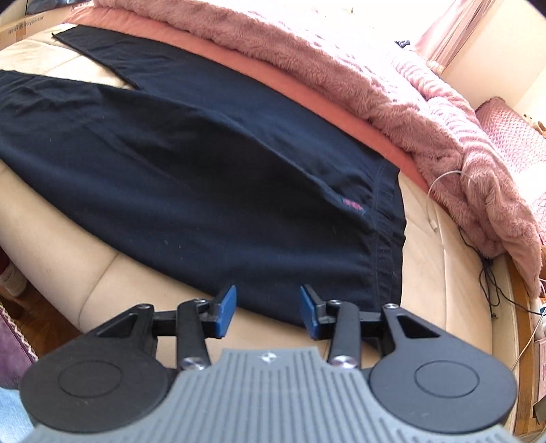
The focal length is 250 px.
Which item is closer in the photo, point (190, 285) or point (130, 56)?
point (190, 285)

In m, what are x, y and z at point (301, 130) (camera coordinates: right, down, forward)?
(0.047, -0.149, 0.361)

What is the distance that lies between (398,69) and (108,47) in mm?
1625

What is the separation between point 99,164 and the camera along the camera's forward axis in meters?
0.207

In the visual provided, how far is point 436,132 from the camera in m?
0.442

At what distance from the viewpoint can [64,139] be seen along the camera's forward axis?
203 mm

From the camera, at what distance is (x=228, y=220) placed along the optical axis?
227 mm

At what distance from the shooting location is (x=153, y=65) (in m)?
0.336

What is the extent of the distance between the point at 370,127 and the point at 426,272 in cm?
33.6

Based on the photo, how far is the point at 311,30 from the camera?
74.7 centimetres

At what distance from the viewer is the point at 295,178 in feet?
0.857

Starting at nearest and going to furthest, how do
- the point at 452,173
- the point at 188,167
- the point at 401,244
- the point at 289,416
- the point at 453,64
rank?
the point at 289,416, the point at 188,167, the point at 401,244, the point at 452,173, the point at 453,64

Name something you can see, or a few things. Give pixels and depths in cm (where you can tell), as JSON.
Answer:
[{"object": "salmon sheet", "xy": [290, 85], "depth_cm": 45.7}, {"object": "fluffy pink blanket", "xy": [392, 78]}, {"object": "cream mattress", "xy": [143, 283], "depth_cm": 17.7}, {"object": "white cable", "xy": [434, 225]}]

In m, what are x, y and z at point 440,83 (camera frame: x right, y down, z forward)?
(0.905, -0.776, 0.963)

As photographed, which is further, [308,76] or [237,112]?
[308,76]

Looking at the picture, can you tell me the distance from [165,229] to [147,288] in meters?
0.052

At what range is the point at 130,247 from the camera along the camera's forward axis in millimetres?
181

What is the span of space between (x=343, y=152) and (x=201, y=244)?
274 millimetres
